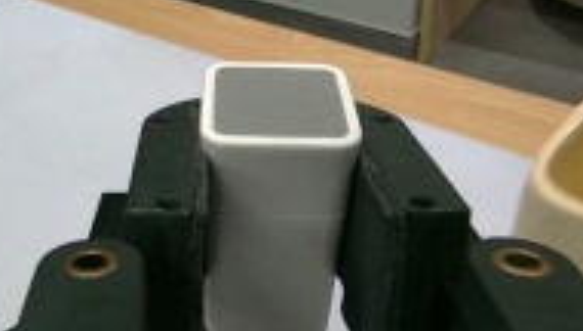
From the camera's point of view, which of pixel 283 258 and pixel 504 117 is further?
pixel 504 117

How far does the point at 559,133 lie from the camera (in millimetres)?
241

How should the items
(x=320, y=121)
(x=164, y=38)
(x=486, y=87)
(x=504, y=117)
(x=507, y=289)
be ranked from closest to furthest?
(x=507, y=289) < (x=320, y=121) < (x=504, y=117) < (x=486, y=87) < (x=164, y=38)

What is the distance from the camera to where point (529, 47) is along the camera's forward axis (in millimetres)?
1708

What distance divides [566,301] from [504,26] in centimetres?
184.2

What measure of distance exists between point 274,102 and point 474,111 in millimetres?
396

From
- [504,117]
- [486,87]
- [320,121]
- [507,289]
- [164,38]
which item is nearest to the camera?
[507,289]

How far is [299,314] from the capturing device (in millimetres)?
103

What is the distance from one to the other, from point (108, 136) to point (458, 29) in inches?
59.02

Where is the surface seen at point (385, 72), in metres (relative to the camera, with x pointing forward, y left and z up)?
(0.516, -0.070, 0.072)

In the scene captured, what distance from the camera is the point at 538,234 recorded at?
224 mm

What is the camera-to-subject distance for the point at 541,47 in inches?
67.18

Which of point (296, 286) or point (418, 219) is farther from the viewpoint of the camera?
point (296, 286)

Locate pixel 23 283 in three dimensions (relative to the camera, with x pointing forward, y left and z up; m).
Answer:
(0.334, 0.138, -0.061)

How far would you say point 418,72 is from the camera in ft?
1.689

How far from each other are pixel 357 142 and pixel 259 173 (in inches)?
0.54

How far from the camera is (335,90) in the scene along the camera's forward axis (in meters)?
0.102

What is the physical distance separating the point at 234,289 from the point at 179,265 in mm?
25

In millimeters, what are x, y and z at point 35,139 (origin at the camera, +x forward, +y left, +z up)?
(430, 172, 17)

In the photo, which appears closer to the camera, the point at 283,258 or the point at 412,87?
the point at 283,258

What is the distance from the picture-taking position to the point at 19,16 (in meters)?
0.578

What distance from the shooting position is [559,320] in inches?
2.54
